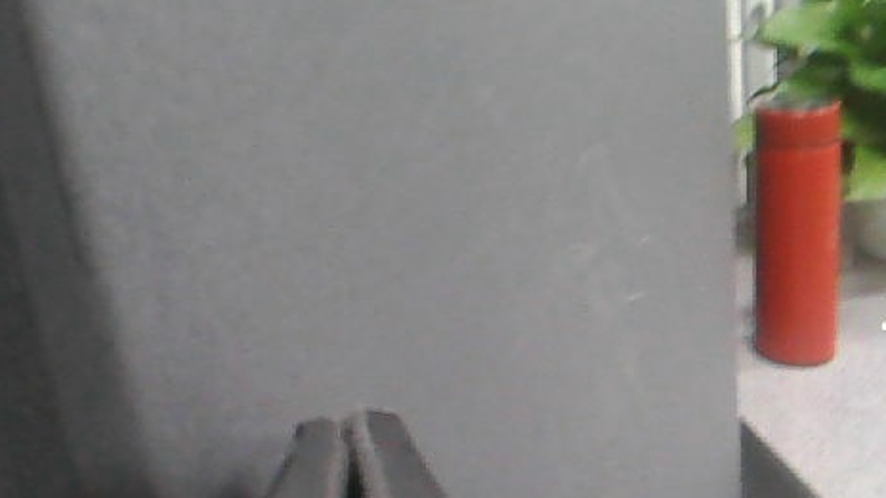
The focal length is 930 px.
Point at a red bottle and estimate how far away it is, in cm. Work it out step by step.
Position in the image: (797, 231)
Edge pixels: (798, 109), (798, 365)
Size in pixels = 365 − 109 = 256 px
Actual size ≈ 20.7 cm
Depth = focal length × actual size / size in pixels = 930 × 20.7 / 256 = 75.2 cm
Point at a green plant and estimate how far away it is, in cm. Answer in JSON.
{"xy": [869, 29], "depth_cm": 83.7}
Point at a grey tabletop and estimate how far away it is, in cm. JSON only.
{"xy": [841, 449], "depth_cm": 64.4}
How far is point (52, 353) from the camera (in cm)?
11.2
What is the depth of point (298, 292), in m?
0.15
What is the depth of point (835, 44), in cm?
83.7
